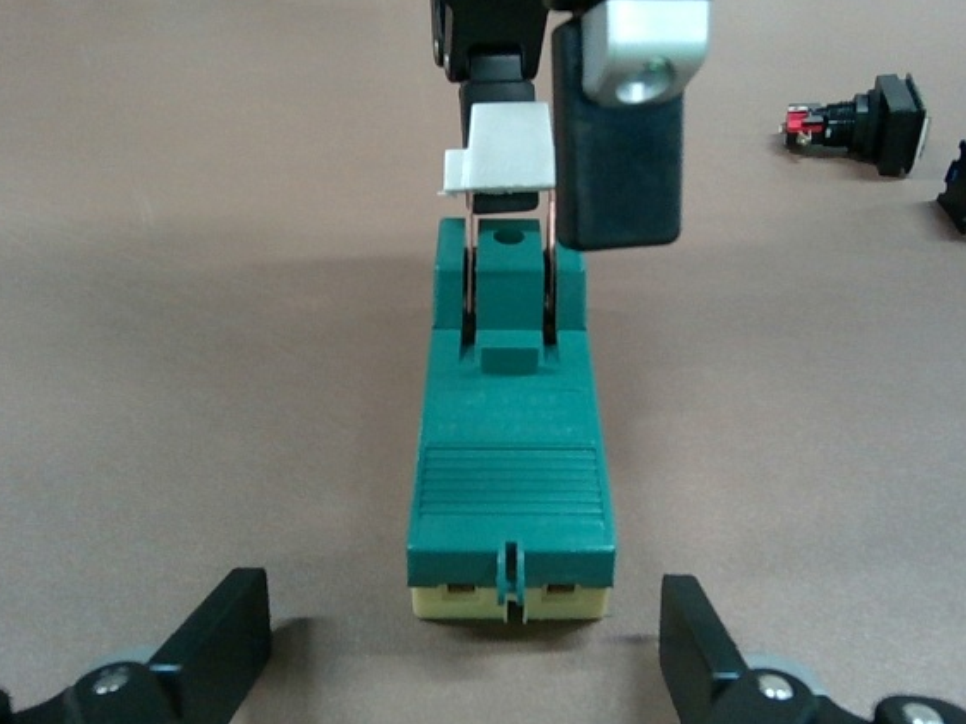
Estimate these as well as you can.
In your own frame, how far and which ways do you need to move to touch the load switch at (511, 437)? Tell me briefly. 1.2 centimetres to the right, 4.5 centimetres up and 0.4 centimetres back.
